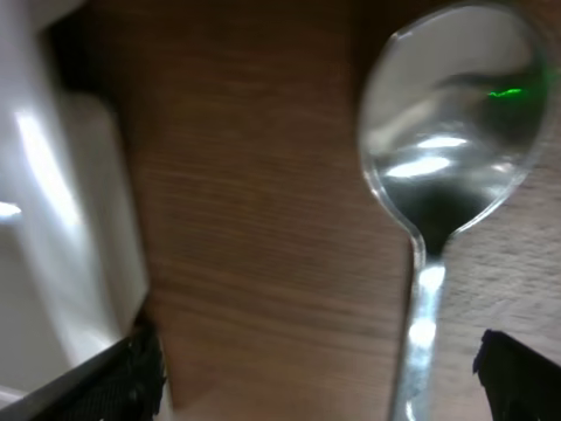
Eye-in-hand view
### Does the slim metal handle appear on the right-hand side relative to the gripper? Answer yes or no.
yes

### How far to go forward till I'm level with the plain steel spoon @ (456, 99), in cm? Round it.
3

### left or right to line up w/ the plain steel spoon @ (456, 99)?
right

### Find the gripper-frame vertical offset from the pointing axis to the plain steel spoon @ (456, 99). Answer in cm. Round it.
up 6

